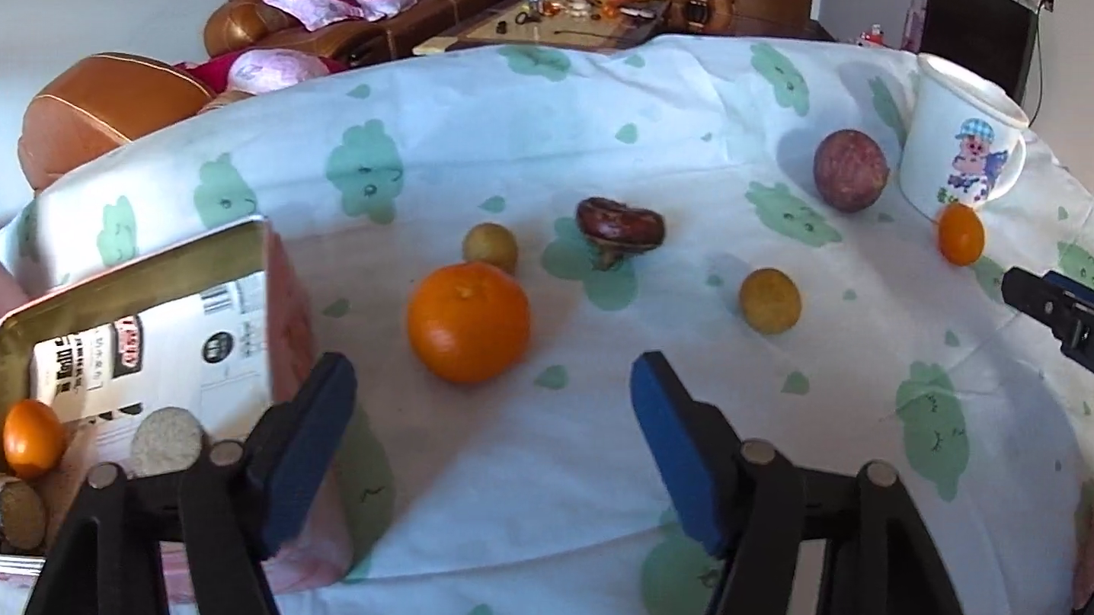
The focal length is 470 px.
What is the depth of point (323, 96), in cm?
26.5
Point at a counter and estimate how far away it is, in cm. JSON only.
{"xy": [581, 480], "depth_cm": 14.0}
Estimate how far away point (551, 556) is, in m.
0.119
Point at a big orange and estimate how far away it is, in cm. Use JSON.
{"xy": [468, 321], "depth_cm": 16.0}
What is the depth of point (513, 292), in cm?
17.1
